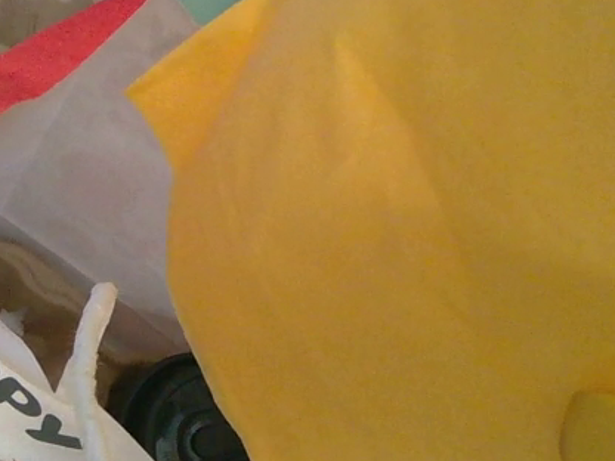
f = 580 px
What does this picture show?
It shows a close view of a large yellow-orange sheet-like item covering part of a jumble that includes a pale sheet, a white item with dark letters and a dark round object.
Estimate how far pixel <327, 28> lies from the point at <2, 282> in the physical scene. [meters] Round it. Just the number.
0.29
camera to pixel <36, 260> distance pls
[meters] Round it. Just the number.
0.34
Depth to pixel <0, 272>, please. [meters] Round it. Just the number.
0.33
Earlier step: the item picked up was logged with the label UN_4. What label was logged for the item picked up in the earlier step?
The label logged was UN_4.
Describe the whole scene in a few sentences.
A large, smooth yellow-orange surface, like fabric or paper, fills most of the view. To its left are a pale greyish sheet, a patch of red and a bit of green at the top. At the lower left there is a white item with dark lettering and a pale cord-like strip, next to a dark round object with rings.
